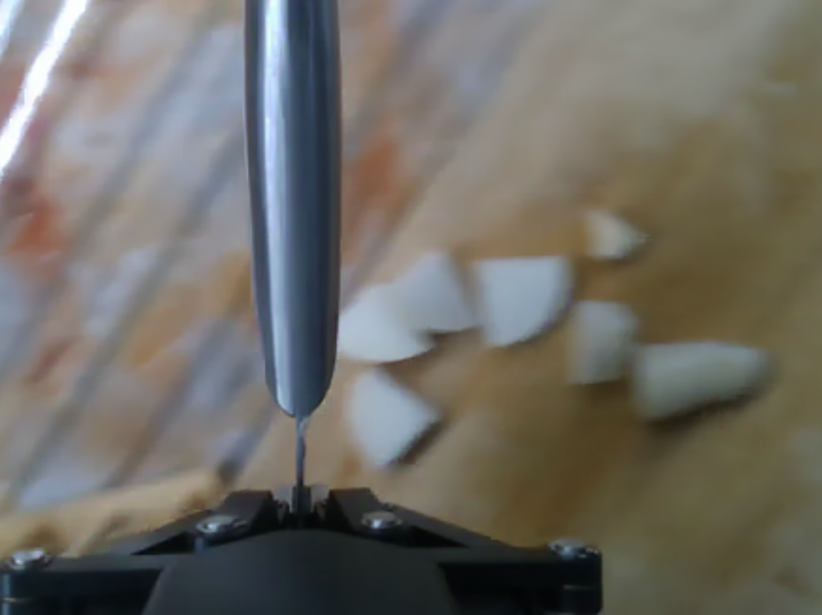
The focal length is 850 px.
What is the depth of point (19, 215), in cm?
41.5
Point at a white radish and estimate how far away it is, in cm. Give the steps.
Position in the image: (693, 377)
Opposite edges: (699, 342), (702, 406)
Size in pixels = √((702 - 699)² + (406 - 342)²) = 64 px
Real size ≈ 2.5 cm
Depth = focal length × real size / size in pixels = 850 × 2.5 / 64 = 33.2 cm
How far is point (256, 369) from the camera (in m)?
0.399
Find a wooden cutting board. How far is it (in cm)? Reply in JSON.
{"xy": [700, 110], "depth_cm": 32.2}
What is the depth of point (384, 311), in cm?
34.7
